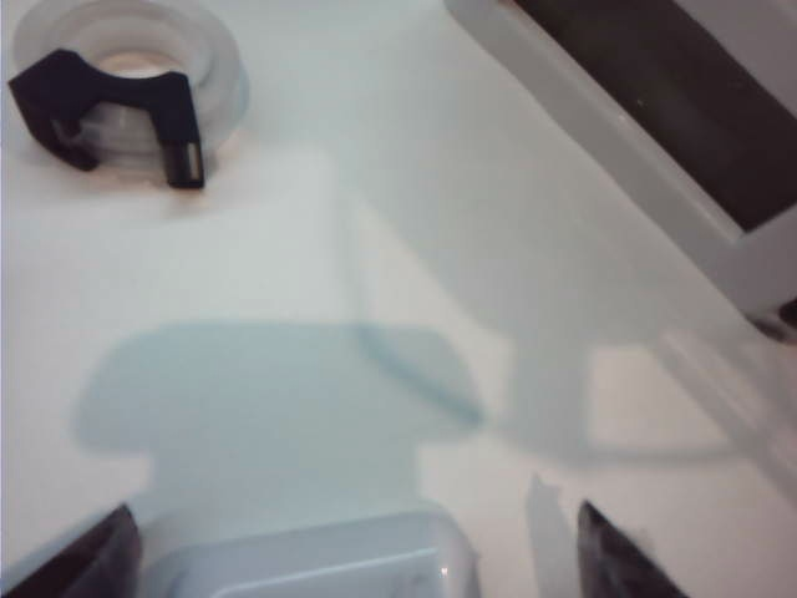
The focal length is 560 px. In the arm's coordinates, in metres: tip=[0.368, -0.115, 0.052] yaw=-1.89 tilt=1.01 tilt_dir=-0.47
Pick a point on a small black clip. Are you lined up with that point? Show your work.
Small black clip: pixel (62, 86)
Going straight down, the gripper lands at: (339, 537)
Error right in the image ≈ -0.066 m
Error up in the image ≈ 0.082 m
Image right, in the arm's axes = (cos(yaw), sin(yaw)) = (cos(-1.89), sin(-1.89)) = (-0.314, -0.949)
Image up, in the arm's axes = (-sin(yaw), cos(yaw)) = (0.949, -0.314)
Move = error right × image right + error up × image up = -0.066 × (-0.314, -0.949) + 0.082 × (0.949, -0.314) = (0.099, 0.037) m
Target = tip + move = (0.368, -0.115) + (0.099, 0.037) = (0.467, -0.078) m
Distance to move = √(0.099² + 0.037²) = 0.106 m
Lined up (within 0.02 m)? 0.106 ≥ 0.02, so no
